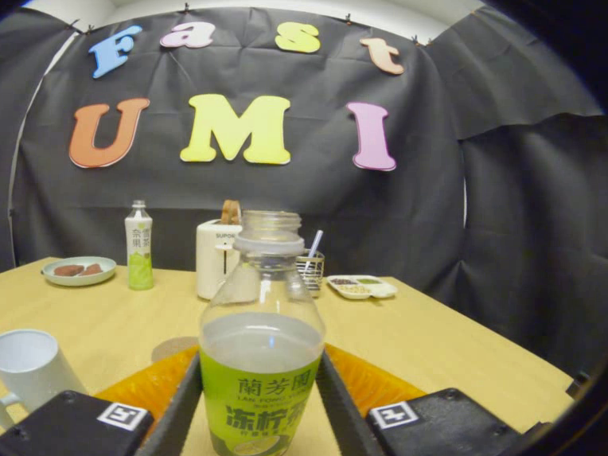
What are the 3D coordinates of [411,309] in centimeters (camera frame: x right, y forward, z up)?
(23.6, 48.9, -19.0)

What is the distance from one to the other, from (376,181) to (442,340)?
62.2cm

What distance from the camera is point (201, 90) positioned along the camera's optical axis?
704 mm

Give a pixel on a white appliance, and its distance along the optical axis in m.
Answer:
(215, 260), 0.423 m

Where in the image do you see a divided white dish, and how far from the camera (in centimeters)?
(362, 286), 58.5 centimeters

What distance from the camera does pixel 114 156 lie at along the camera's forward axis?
631mm

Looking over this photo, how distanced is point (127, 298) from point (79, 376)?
0.871 feet

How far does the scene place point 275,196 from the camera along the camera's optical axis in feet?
2.49

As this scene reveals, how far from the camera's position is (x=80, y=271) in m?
0.45

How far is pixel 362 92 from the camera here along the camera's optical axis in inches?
32.75

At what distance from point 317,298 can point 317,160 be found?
488 millimetres

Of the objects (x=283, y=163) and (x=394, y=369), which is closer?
(x=394, y=369)

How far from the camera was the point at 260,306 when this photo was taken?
0.340 ft

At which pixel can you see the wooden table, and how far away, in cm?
(446,344), 32.1 cm

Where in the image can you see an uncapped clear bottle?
(261,328)

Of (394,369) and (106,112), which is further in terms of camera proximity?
(106,112)

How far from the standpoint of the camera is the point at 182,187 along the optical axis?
0.69m

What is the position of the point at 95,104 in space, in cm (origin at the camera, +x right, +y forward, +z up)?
(-72.6, 59.4, 55.9)

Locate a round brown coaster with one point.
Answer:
(173, 347)

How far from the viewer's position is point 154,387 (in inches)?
2.95

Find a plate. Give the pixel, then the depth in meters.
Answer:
(79,270), 0.444 meters

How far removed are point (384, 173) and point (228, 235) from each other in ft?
2.04

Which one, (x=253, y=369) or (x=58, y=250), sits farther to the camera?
(x=58, y=250)
